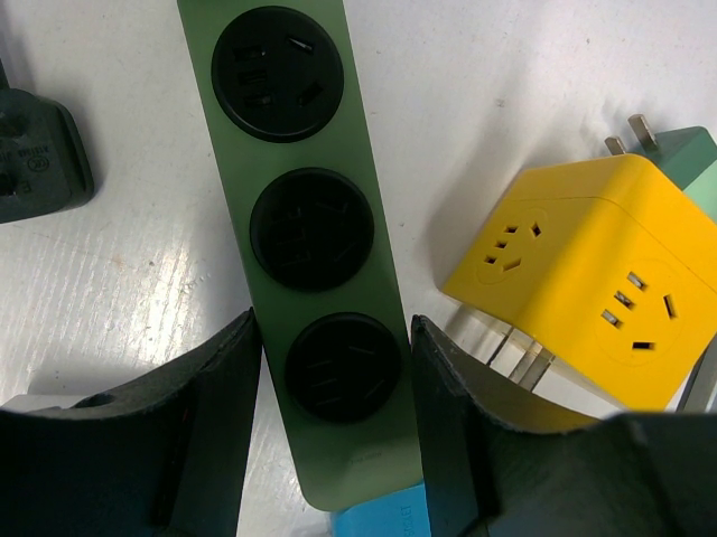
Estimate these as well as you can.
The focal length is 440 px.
The depth of the surface at 35,138 is 121 mm.
The surface at 73,252 has a depth from the camera of 144 mm.
Straight-line distance, the surface at 257,58 to the surface at 642,328: 132 mm.
In this image, the depth of the surface at 320,295 is roughly 134 mm.
